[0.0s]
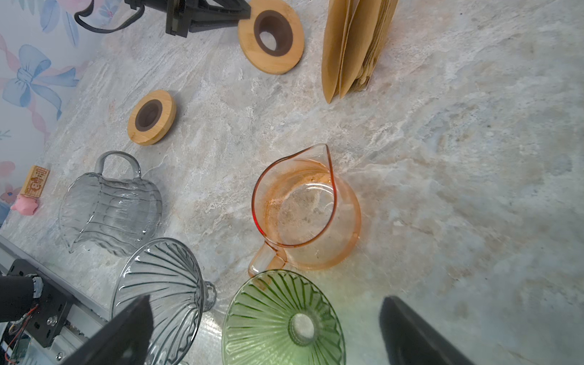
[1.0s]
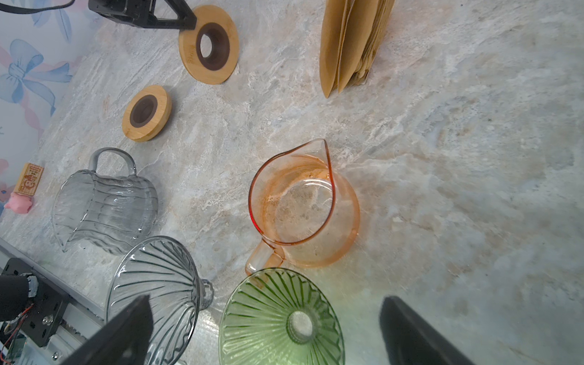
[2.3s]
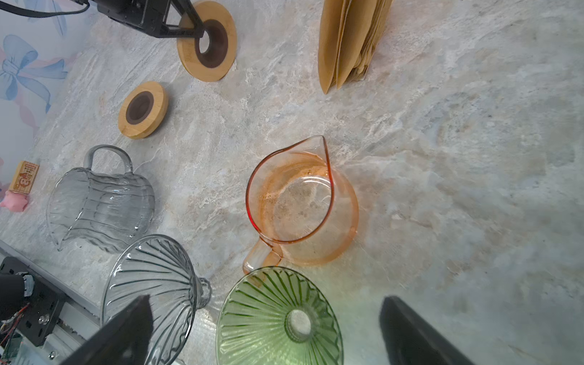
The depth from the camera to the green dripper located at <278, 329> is 9 inches.
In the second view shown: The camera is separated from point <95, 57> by 22 inches.
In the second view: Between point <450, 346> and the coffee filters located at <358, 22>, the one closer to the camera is point <450, 346>.
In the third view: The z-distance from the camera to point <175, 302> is 11 inches.
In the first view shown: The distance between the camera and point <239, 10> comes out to 12 inches.
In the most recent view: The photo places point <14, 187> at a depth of 17 inches.
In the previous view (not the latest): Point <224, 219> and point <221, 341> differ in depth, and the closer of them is point <221, 341>.
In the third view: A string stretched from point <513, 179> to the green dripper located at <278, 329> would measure 10 inches.
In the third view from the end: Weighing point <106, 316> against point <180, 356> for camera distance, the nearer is point <180, 356>.
